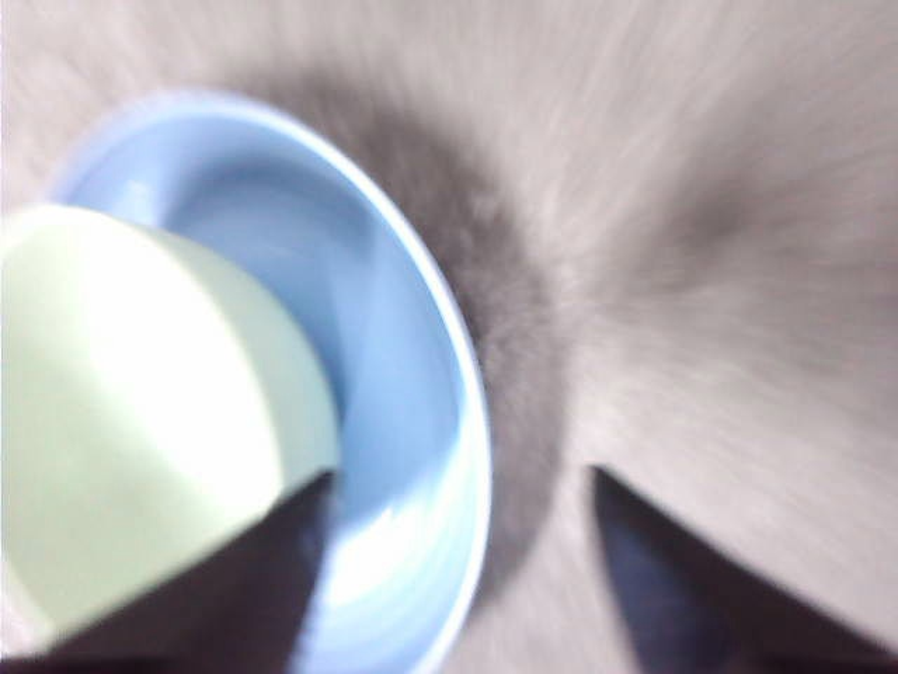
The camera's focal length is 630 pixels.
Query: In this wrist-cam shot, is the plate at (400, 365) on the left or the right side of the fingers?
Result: left
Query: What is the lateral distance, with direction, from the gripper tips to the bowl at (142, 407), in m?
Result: left: 0.097m
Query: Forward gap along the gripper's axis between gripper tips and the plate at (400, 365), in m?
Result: about 0.063m
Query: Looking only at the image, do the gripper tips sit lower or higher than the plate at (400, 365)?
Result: lower
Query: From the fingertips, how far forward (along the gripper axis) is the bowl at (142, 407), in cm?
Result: about 6.8cm
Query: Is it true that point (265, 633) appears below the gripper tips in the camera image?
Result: yes
